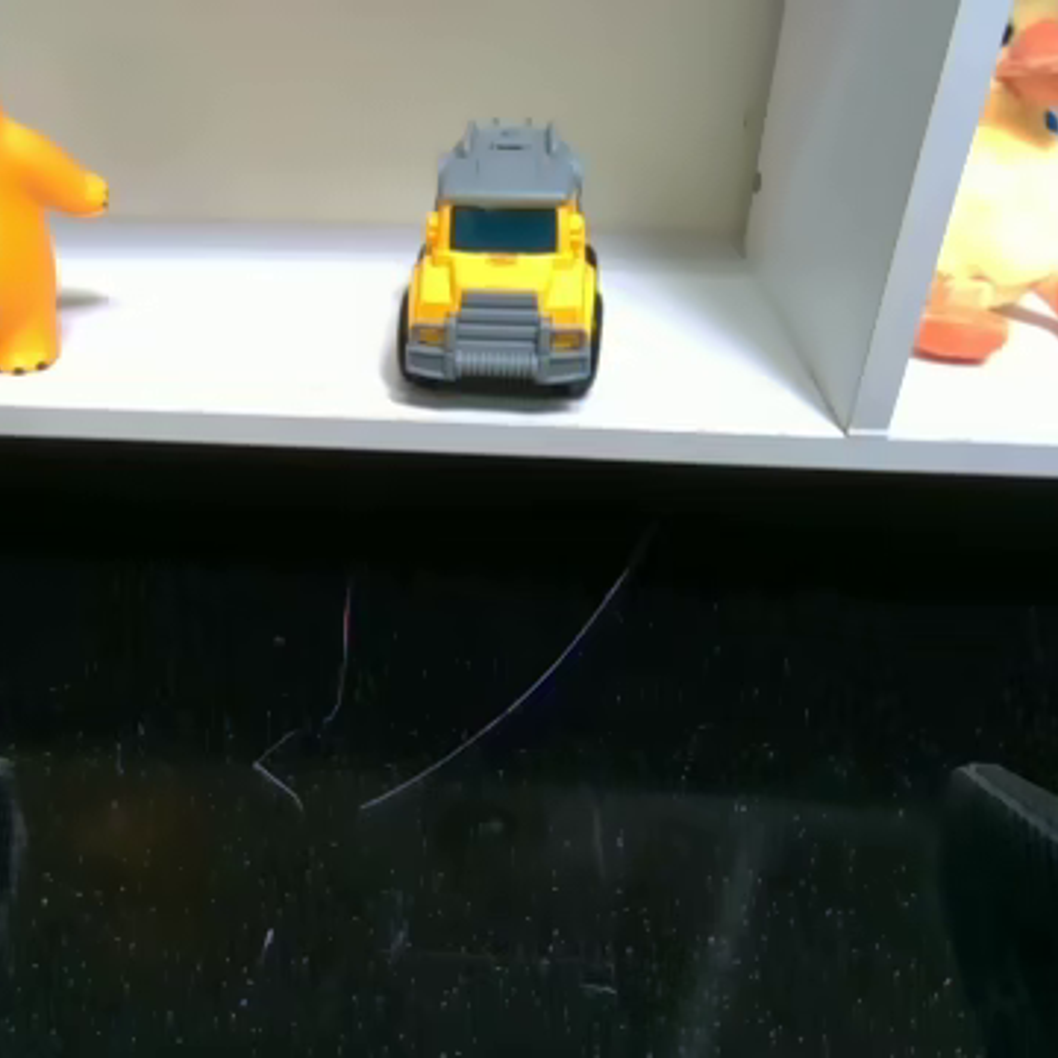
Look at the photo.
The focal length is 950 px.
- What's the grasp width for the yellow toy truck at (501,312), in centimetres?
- 5 centimetres
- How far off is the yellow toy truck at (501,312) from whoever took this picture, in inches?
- 11 inches
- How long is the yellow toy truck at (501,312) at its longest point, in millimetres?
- 79 millimetres
